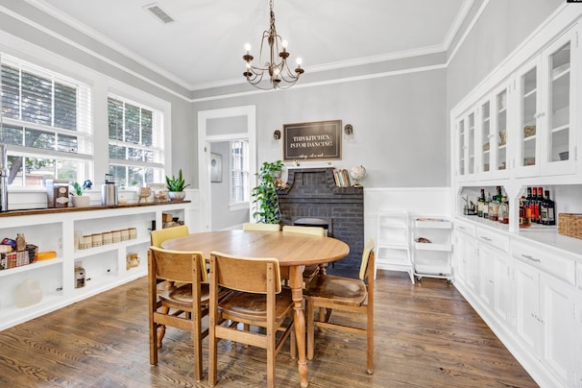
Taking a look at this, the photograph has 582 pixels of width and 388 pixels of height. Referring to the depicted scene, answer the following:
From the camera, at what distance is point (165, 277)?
1.75 m

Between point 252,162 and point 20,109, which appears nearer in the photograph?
point 20,109

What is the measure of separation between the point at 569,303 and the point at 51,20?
4.93 metres

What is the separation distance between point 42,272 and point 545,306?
4.27m

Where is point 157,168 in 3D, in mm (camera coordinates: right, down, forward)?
(-2218, -422, 4378)

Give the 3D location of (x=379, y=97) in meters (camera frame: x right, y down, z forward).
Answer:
(1.32, -1.44, 3.99)

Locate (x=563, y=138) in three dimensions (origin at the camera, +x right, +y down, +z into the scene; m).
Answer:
(1.54, -0.31, 1.53)

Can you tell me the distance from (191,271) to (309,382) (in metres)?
1.01

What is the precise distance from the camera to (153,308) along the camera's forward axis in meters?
1.81

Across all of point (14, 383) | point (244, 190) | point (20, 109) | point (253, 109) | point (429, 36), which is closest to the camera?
point (14, 383)

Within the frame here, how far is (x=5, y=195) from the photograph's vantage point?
90.4 inches

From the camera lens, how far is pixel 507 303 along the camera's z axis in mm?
2007

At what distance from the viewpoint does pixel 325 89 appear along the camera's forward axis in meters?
4.23

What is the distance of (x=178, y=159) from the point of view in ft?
15.5

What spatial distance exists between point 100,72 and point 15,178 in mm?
1623

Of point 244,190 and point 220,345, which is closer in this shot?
point 220,345

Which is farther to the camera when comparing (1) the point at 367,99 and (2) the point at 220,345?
(1) the point at 367,99

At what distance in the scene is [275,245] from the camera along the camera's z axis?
2.06 metres

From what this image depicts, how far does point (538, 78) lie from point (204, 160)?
465 centimetres

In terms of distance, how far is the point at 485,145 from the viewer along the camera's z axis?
257 centimetres

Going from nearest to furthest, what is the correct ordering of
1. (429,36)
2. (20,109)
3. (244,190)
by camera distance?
(20,109)
(429,36)
(244,190)

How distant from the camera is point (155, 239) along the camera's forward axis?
230cm

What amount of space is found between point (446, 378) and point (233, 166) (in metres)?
5.98
